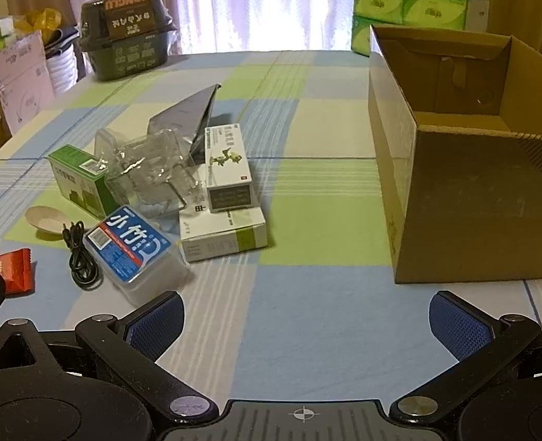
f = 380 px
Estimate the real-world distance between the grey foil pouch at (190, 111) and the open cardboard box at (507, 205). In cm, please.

35.7cm

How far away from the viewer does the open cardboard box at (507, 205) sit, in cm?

22.9cm

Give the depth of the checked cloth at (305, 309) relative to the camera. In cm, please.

28.0cm

